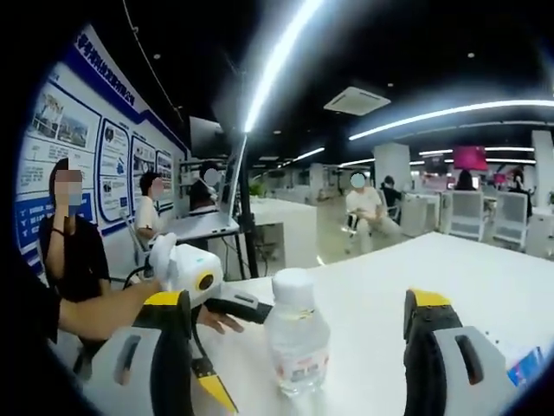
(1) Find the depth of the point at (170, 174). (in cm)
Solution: approximately 334.8 cm
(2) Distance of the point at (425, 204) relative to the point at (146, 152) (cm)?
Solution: approximately 481.5 cm
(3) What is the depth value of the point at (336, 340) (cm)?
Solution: approximately 24.1 cm
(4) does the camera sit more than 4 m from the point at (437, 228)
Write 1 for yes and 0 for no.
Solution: 0
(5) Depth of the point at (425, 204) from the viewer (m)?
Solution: approximately 2.676 m
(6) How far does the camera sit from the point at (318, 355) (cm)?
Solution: approximately 11.8 cm
